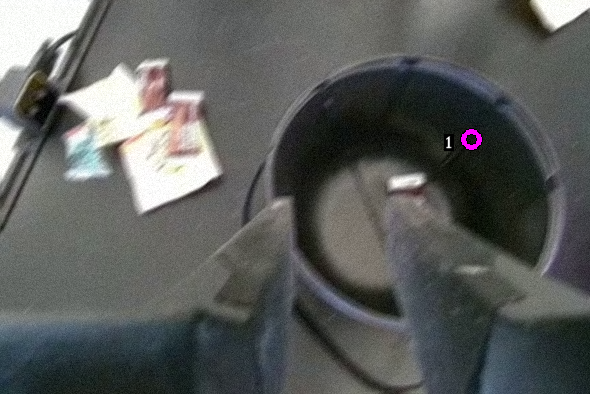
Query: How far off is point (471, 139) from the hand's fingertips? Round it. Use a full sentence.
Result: Point (471, 139) lies roughly 27 cm from the fingertips.
